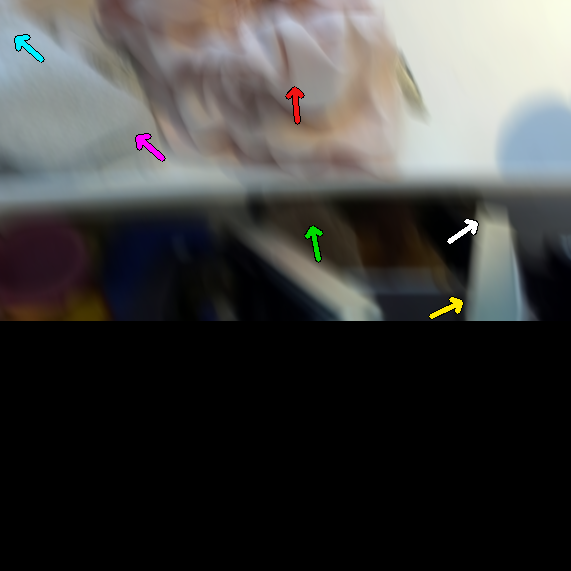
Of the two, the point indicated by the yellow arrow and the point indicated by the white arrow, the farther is the point indicated by the white arrow.
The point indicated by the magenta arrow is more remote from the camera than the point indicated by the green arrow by 9.7cm.
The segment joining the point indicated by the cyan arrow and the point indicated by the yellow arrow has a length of 25.5cm.
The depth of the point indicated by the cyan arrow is 19.2cm.
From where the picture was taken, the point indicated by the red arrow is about 20.1cm away.
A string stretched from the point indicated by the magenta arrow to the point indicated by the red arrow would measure 12.0cm.
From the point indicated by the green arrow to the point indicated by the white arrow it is 6.6cm.
